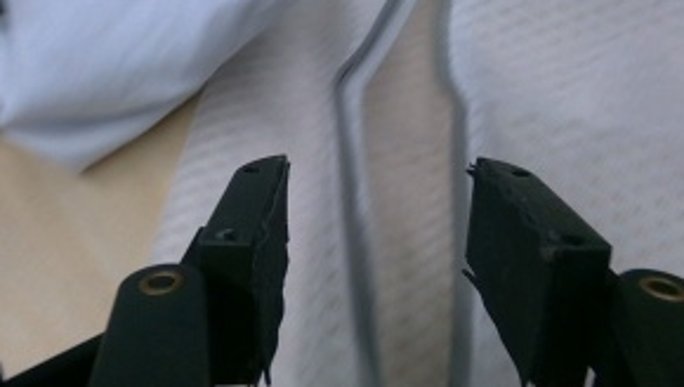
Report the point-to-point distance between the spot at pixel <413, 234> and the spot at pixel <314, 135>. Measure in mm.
roughly 50mm
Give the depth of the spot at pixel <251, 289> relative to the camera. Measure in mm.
roughly 73mm
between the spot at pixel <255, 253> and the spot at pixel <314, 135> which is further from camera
the spot at pixel <314, 135>
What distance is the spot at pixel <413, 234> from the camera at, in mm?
roughly 161mm
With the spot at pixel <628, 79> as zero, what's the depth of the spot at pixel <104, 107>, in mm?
roughly -35mm
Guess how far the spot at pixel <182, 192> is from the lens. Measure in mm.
roughly 172mm
